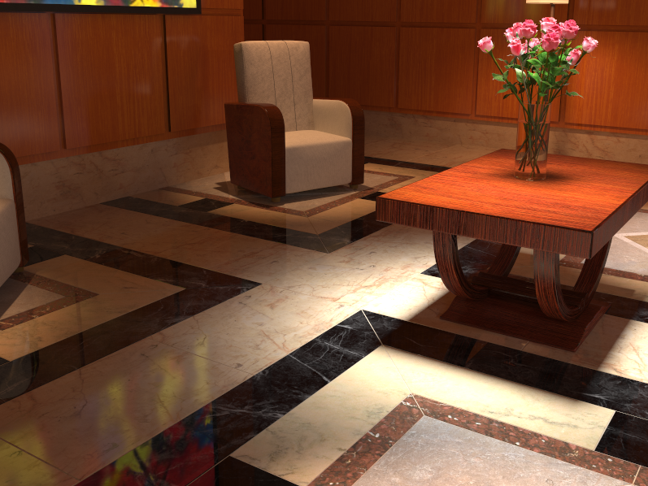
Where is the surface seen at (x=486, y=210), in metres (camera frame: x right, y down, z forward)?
(0.51, -0.10, 2.25)

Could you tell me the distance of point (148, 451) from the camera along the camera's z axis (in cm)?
196

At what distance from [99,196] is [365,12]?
3.47 meters

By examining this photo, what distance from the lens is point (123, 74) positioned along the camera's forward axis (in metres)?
4.38

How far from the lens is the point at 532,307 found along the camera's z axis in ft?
9.07

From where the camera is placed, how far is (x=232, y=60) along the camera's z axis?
5.14m

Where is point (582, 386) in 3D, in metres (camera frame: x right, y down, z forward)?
(0.82, 0.45, 2.27)

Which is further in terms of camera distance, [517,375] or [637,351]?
[637,351]

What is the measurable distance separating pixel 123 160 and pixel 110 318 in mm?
1990

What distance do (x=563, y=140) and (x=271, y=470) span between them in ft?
16.1

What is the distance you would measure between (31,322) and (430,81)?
467 cm

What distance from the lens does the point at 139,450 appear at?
196 cm

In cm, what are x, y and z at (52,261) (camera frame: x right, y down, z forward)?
(-126, 8, 343)

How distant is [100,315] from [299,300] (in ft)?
2.53

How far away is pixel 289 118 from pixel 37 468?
3.28 meters

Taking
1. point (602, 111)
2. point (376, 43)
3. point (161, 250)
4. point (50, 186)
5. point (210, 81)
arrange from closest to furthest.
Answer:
point (161, 250)
point (50, 186)
point (210, 81)
point (602, 111)
point (376, 43)

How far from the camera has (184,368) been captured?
2403 mm

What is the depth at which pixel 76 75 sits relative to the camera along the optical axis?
4.11 meters

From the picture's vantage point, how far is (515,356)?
247 centimetres

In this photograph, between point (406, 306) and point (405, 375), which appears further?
point (406, 306)

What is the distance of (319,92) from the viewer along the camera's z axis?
728cm

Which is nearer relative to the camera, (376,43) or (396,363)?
(396,363)

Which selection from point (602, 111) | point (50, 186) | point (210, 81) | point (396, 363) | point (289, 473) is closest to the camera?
point (289, 473)
